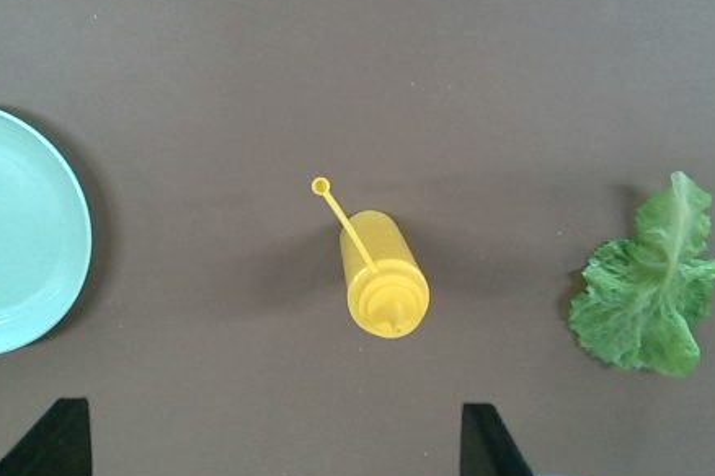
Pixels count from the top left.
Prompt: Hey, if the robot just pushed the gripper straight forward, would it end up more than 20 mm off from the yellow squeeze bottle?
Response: yes

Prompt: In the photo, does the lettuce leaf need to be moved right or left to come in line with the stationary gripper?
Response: left

